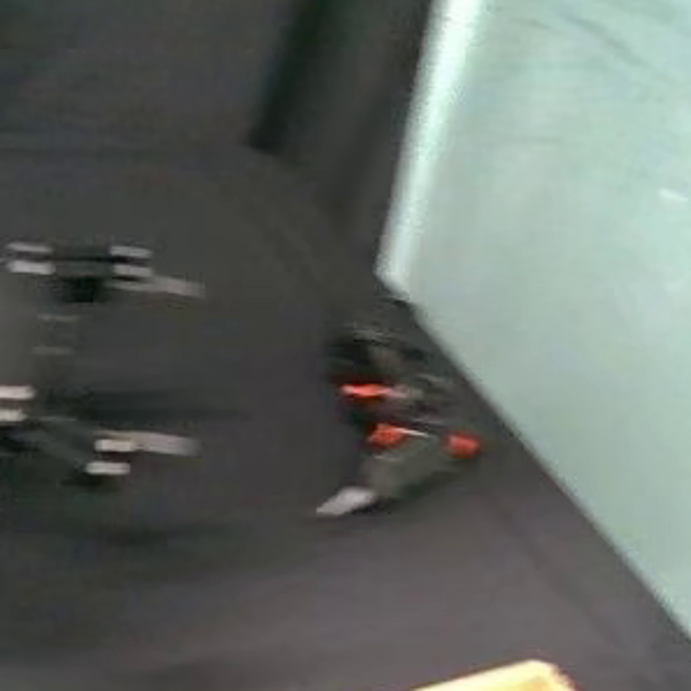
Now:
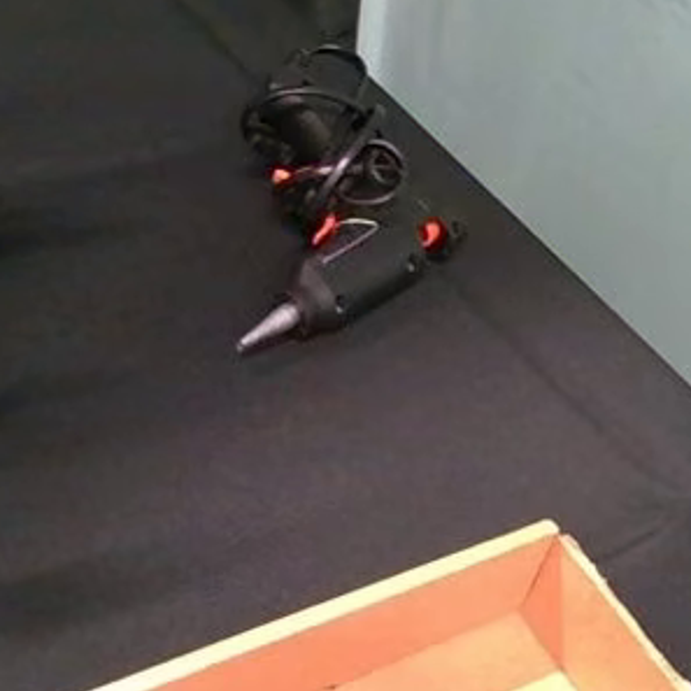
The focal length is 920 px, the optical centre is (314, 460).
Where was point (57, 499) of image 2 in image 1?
[196, 609]
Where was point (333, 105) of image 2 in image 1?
[394, 343]
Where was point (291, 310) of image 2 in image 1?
[364, 493]
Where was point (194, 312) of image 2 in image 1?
[288, 484]
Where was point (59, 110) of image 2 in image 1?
[187, 316]
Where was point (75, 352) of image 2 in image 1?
[206, 504]
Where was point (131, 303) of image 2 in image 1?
[243, 472]
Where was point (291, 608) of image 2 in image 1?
out of view
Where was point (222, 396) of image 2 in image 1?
[309, 549]
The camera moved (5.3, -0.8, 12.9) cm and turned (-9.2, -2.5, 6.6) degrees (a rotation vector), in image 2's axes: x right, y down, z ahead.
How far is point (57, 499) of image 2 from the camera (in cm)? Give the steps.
Match in image 1: (196, 609)
Lens distortion: small
With the camera's turn undone = (196, 609) rotated by (9.2, 2.5, -6.6) degrees = (247, 470)
Disparity in x = 247 − 57 = 190 px
Pixels from centre = 247 − 314 = -67 px
Depth = (focal length × move right − pixels from centre × move ahead) / disparity = (920 × 5.3 − (-67) × 12.9) / 190 = (4876 − (-864.3)) / 190 = 5740.3 / 190 = 30.2 cm
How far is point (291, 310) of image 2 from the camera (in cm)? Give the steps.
Match in image 1: (364, 493)
Lens distortion: small
With the camera's turn undone = (364, 493) rotated by (9.2, 2.5, -6.6) degrees = (400, 336)
Disparity in x = 400 − 291 = 109 px
Pixels from centre = 400 − 314 = 86 px
Depth = (focal length × move right − pixels from centre × move ahead) / disparity = (920 × 5.3 − 86 × 12.9) / 109 = (4876 − 1109.4) / 109 = 3766.6 / 109 = 34.6 cm
